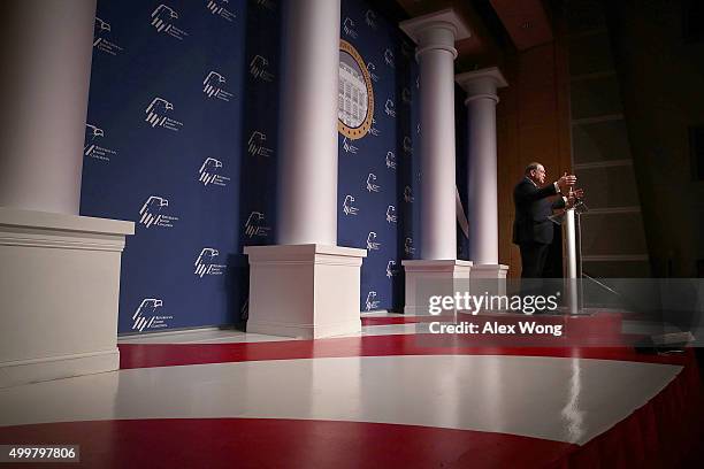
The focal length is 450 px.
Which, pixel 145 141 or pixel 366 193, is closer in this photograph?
pixel 145 141

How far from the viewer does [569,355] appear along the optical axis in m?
2.39

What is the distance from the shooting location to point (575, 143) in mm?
7715

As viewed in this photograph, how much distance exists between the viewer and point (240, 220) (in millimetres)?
3473

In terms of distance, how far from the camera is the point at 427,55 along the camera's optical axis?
5.68 meters

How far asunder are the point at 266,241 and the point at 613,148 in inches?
259

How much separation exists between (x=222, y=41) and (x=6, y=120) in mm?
1966

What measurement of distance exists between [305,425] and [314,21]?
3.07 meters

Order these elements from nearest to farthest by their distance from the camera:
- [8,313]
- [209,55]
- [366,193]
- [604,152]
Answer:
[8,313]
[209,55]
[366,193]
[604,152]

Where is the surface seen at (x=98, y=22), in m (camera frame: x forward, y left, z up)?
(2.61, 1.47, 1.23)

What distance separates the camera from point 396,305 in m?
5.45

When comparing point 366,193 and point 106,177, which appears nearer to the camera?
point 106,177

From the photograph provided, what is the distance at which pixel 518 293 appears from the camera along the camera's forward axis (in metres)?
3.89

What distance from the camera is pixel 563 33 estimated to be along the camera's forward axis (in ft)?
25.5

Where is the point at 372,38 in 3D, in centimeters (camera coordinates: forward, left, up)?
(531, -24, 231)

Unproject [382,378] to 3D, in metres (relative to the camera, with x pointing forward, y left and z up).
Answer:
(1.80, -0.12, -0.58)

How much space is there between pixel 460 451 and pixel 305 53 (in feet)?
10.1

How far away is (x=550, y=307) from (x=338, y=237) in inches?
80.3

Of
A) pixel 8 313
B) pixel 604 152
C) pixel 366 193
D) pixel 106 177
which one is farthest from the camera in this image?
pixel 604 152

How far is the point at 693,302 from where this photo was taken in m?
4.17

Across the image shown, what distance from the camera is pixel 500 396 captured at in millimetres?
1517

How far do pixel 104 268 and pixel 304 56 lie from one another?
220cm

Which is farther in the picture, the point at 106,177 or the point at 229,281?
the point at 229,281
